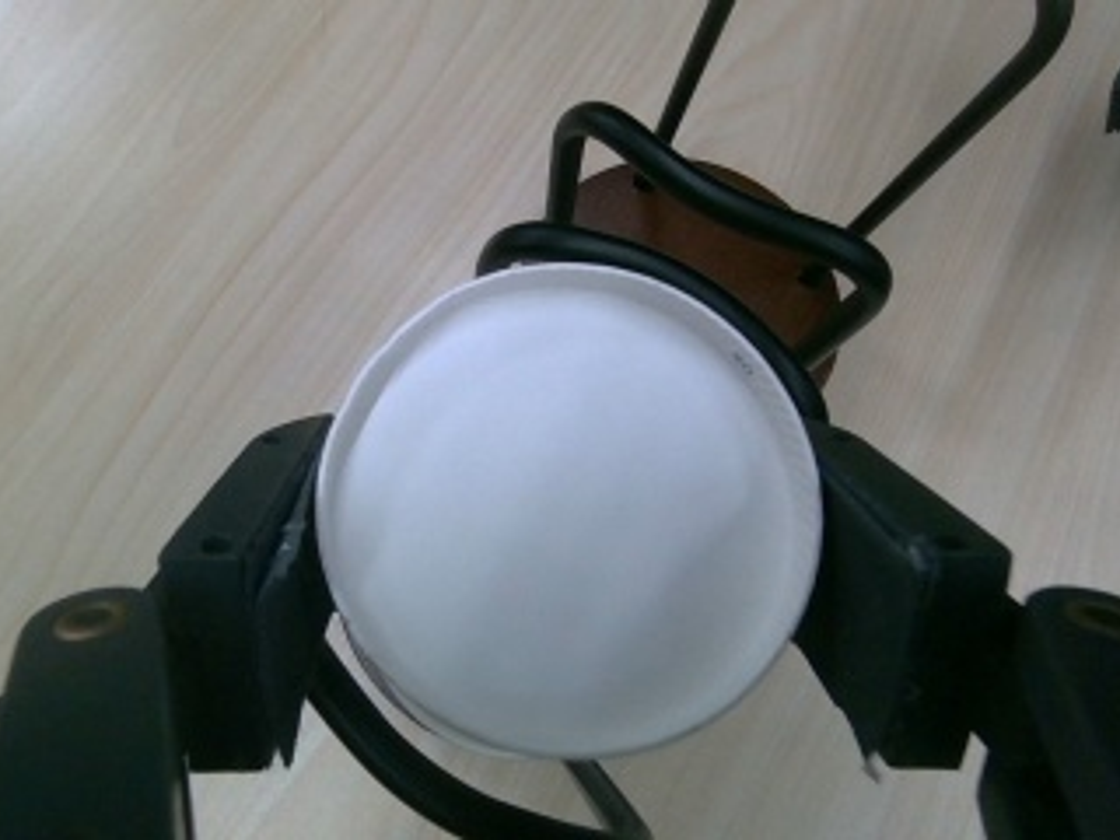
- measured depth of the cups: 0.080 meters
- the cups span across: 0.053 meters
